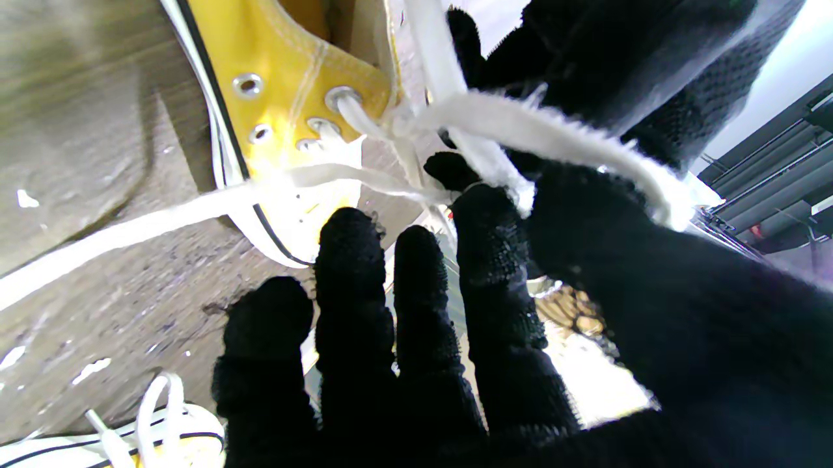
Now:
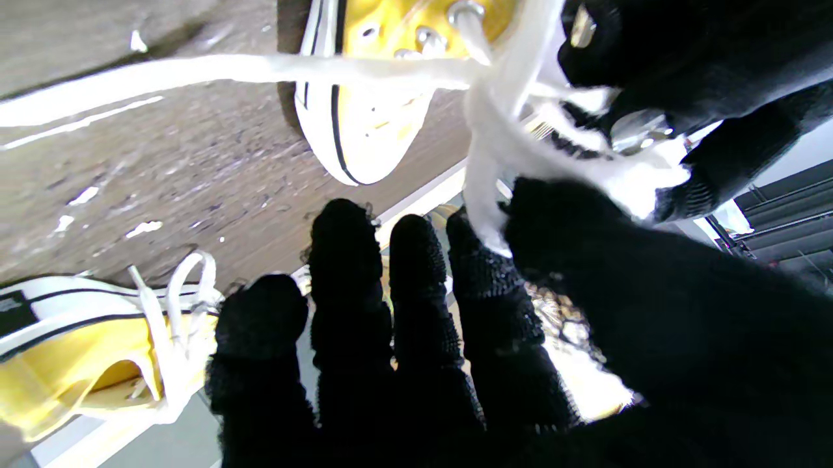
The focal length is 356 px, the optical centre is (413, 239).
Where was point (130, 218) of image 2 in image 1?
[72, 364]
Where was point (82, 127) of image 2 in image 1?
out of view
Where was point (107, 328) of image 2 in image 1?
out of view
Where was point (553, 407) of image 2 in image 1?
on the gripper
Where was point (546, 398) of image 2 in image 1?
on the gripper
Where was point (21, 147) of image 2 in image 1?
out of view
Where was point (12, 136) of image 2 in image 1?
out of view
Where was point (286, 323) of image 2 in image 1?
on the gripper
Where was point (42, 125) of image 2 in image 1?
out of view
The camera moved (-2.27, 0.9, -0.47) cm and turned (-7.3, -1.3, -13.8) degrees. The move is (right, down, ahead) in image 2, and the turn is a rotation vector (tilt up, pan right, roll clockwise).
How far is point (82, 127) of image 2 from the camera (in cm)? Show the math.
Same point in image 1: out of view, so can't triangulate
Depth by eye ≈ 12.5 cm
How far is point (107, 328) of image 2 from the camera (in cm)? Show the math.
Same point in image 1: out of view, so can't triangulate
Depth by eye ≈ 18.4 cm
